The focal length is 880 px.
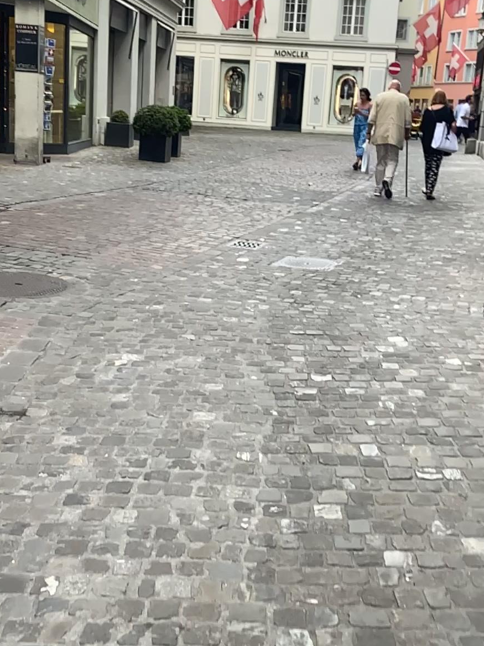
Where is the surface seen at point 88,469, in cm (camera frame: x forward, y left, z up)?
(331, 57, -54)

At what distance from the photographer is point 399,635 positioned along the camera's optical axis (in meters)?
2.35

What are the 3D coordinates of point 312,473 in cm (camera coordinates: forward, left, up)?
(333, -26, -56)

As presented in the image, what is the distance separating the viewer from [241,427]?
3754 mm

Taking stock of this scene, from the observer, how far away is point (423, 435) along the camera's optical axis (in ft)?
12.2

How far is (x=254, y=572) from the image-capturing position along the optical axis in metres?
2.64

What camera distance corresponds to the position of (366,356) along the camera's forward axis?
15.7 ft

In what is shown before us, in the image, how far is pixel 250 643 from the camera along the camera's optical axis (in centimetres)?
230

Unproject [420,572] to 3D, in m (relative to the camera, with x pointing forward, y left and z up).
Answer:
(2.66, -0.53, -0.75)

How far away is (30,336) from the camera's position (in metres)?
4.83

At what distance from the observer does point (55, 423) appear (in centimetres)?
373

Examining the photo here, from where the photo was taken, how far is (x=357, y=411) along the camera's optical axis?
157 inches
